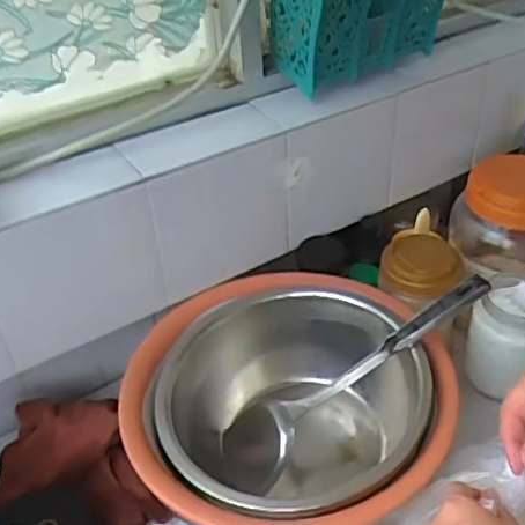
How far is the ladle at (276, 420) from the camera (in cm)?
61.4
